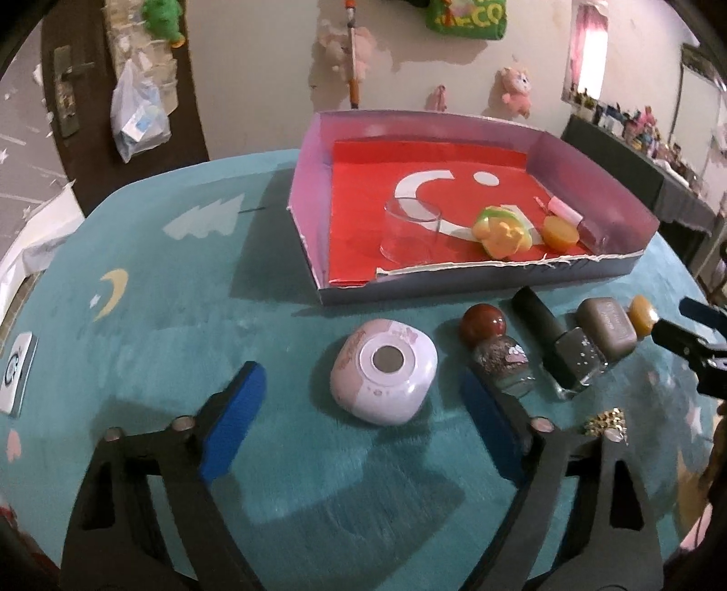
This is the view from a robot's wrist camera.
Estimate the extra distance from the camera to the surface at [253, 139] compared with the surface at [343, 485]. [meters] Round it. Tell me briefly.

0.94 m, approximately.

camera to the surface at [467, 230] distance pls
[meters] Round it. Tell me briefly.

0.21 m or so.

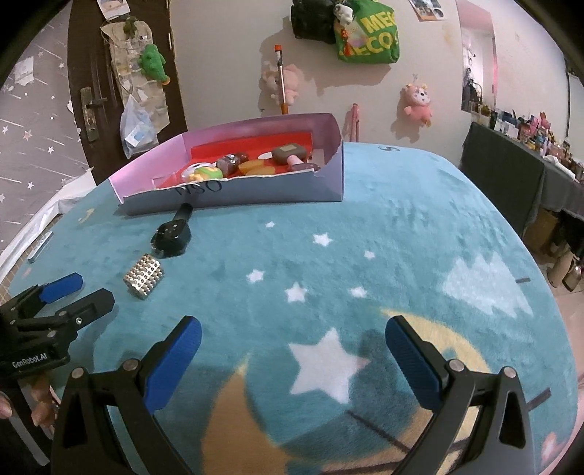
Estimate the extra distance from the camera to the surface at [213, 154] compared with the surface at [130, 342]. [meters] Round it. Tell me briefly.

0.27 m, approximately.

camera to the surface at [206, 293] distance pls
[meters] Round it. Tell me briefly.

0.15 m or so.

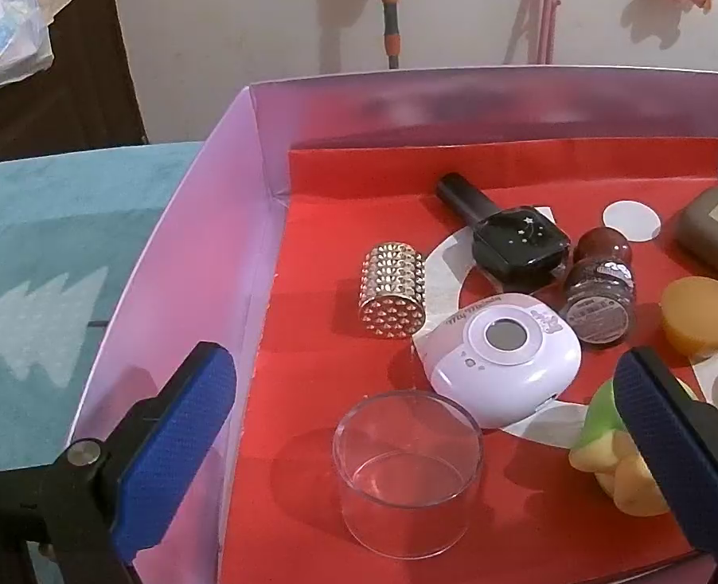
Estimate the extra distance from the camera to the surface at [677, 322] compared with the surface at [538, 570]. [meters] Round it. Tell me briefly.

0.04 m, approximately.

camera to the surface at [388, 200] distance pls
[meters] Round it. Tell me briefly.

0.24 m or so.

